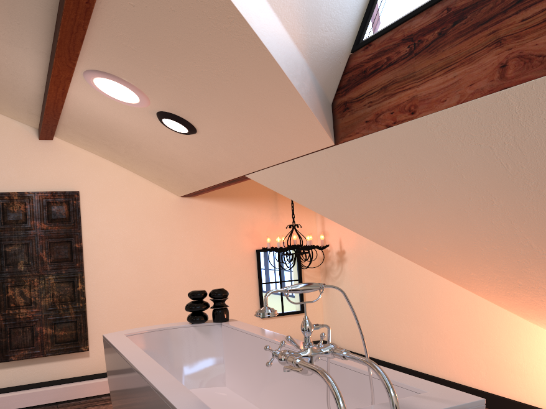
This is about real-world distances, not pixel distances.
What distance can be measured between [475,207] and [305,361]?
949 mm

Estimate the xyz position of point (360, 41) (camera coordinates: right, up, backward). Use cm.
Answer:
(36, 67, -230)

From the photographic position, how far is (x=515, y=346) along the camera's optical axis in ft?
10.7

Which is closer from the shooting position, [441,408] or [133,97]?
[441,408]

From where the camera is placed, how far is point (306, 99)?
2233mm

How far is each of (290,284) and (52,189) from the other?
7.40 feet

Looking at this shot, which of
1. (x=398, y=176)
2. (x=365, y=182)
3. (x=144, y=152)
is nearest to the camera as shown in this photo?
(x=398, y=176)

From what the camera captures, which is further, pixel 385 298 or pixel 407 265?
pixel 385 298

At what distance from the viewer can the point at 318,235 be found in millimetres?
5348

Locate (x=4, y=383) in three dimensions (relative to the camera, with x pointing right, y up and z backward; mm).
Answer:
(-2046, -1362, -4137)

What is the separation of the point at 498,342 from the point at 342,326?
1.82 meters

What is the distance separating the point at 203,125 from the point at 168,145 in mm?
664

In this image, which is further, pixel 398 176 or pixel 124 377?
pixel 124 377

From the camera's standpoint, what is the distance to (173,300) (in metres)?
4.71

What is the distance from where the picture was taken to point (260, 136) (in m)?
2.74

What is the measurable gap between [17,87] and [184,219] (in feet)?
5.89

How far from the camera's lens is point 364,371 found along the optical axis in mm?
2005

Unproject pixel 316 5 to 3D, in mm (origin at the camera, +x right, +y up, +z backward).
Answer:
(166, 755, -2121)

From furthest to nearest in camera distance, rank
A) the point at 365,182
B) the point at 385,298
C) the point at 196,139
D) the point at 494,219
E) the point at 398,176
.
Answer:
the point at 385,298 → the point at 196,139 → the point at 365,182 → the point at 398,176 → the point at 494,219

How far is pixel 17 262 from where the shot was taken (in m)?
4.17

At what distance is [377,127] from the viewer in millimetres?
2195

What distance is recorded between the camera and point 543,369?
310 cm

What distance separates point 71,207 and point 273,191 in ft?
5.93
